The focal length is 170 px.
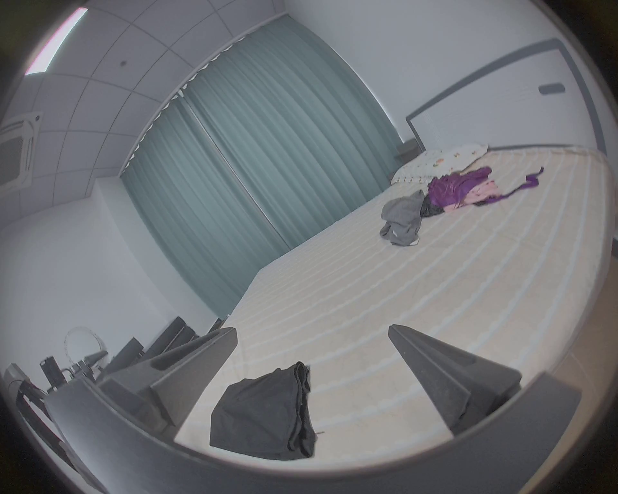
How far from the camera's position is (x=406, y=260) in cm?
47.0

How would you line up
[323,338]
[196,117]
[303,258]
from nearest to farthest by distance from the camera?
[323,338]
[303,258]
[196,117]

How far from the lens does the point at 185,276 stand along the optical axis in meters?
2.077

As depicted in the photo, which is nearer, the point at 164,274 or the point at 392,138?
the point at 392,138

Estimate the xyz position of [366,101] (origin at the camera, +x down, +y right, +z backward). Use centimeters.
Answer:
(-148.9, 58.7, -131.1)

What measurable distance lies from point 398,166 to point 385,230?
54.04 inches

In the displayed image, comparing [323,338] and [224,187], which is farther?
[224,187]

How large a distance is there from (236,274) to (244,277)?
0.387 ft

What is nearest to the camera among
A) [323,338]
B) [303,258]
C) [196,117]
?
[323,338]

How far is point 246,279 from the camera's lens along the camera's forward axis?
2.030 m

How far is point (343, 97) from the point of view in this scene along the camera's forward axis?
1.310 m

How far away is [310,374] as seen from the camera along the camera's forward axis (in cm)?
33.5

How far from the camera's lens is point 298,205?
66.87 inches

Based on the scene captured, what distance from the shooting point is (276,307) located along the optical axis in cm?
72.4

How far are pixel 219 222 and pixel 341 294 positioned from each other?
1756 mm

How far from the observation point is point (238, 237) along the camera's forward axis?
1.842 meters

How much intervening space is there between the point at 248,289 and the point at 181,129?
204.1cm

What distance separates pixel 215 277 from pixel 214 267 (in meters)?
0.147

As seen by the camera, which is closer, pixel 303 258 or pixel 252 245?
pixel 303 258

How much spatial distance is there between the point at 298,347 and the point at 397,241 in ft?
1.552

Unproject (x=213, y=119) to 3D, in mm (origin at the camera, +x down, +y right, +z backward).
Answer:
(-1406, -1043, -1397)

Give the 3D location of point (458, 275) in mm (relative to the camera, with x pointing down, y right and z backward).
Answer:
(64, 347, -302)

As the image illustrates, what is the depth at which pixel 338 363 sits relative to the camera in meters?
0.324
